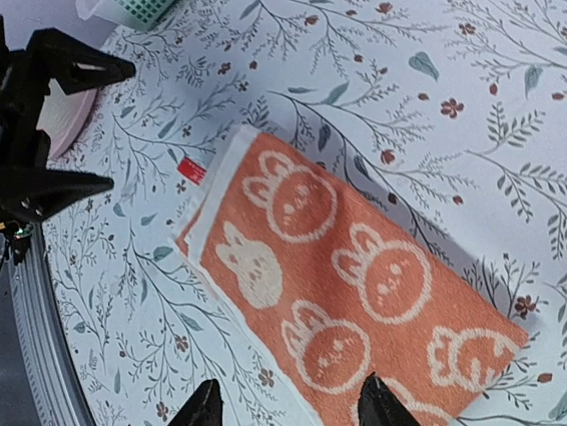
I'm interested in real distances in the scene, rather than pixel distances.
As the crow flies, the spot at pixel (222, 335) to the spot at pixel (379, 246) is 14 cm.
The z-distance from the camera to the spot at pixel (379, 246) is 20 cm.
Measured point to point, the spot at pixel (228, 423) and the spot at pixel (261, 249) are 15 cm apart.
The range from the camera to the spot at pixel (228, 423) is 23 cm.
